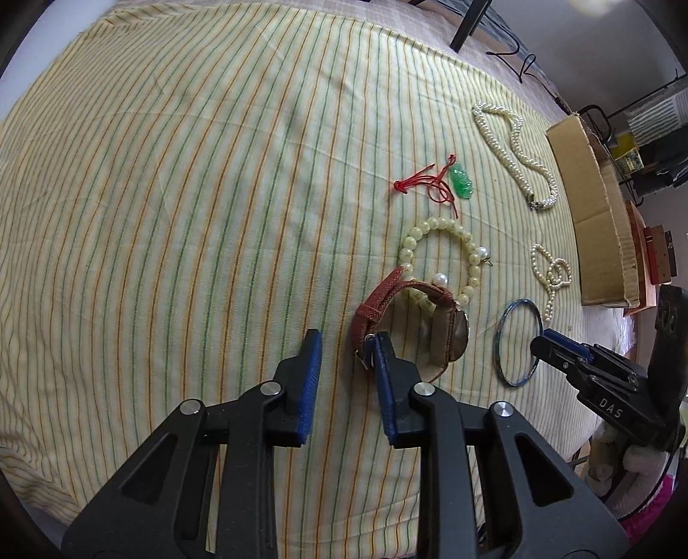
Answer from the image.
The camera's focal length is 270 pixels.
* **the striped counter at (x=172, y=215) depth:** 11 centimetres.
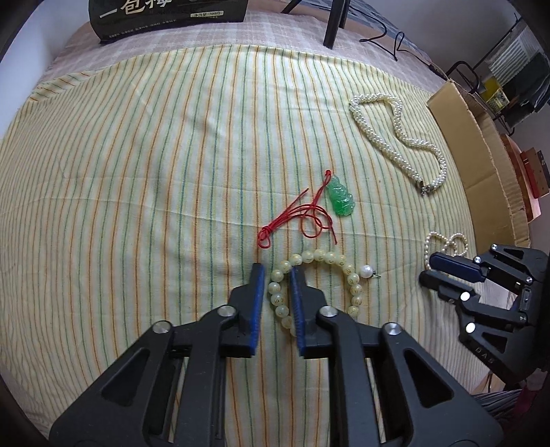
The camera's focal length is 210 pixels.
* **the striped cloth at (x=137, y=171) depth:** 12 centimetres.
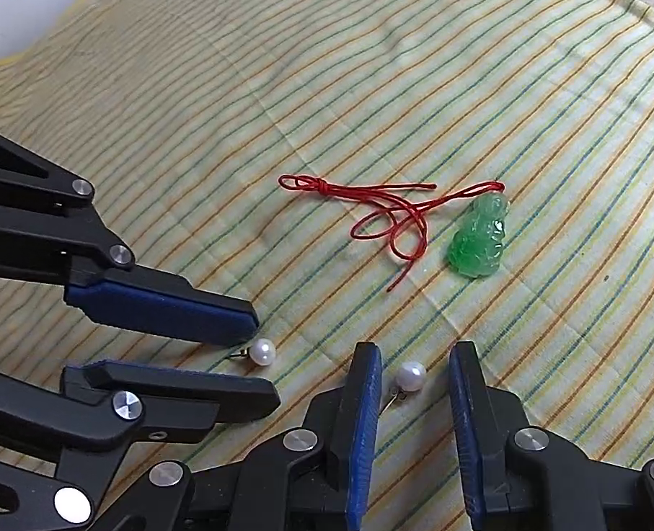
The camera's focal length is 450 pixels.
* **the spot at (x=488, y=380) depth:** 11 centimetres.
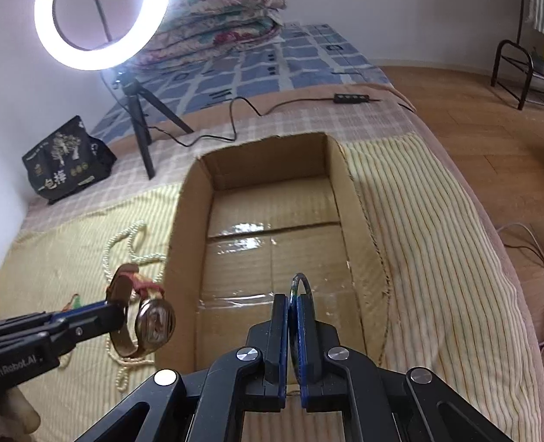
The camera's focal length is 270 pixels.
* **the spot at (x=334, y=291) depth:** 24 centimetres.
